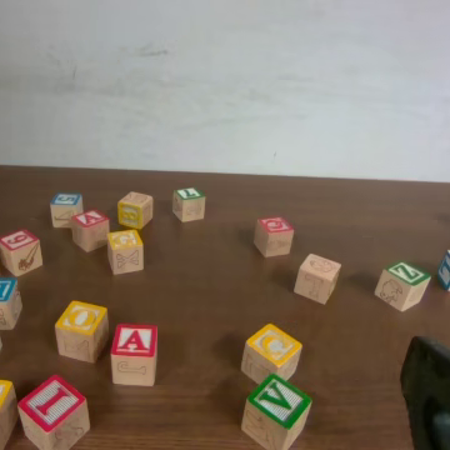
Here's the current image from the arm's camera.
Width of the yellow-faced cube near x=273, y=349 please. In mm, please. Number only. 40
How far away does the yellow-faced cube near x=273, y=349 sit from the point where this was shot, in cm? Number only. 28.6
